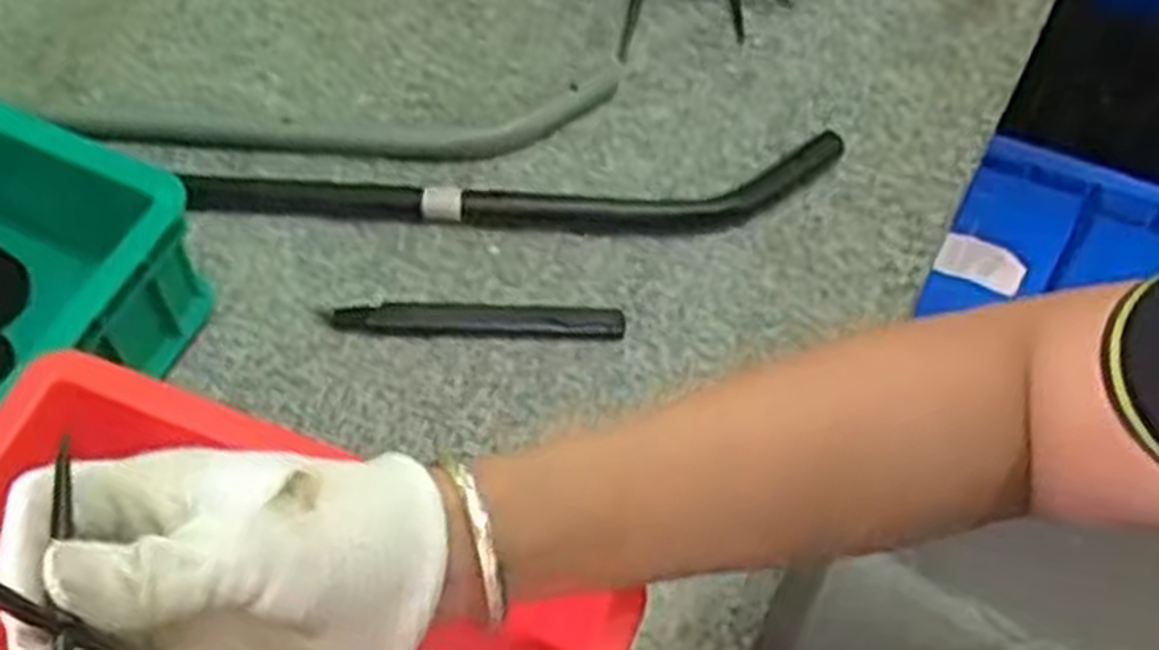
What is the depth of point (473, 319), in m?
0.591
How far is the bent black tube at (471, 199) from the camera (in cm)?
62.6
